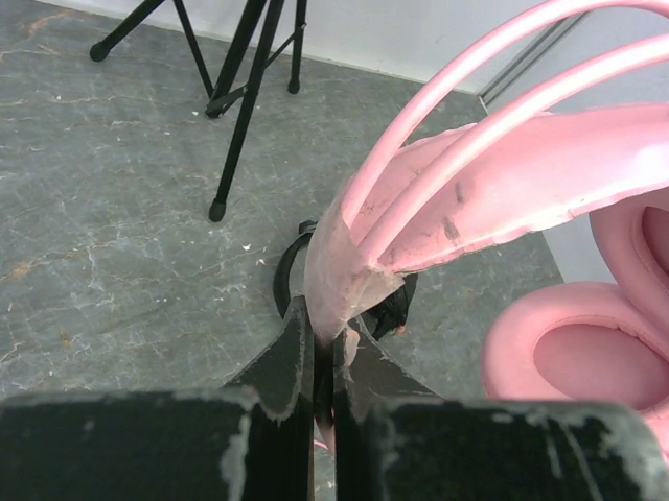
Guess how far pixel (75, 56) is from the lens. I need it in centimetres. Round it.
Depth: 55 cm.

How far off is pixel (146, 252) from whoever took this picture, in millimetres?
490 mm, roughly.

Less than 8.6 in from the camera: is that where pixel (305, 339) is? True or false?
true

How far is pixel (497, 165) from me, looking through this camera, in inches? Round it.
Estimated at 4 in.

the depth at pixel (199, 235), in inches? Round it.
It's roughly 21 in from the lens.

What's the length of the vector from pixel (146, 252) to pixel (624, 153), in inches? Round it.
The distance is about 19 in.

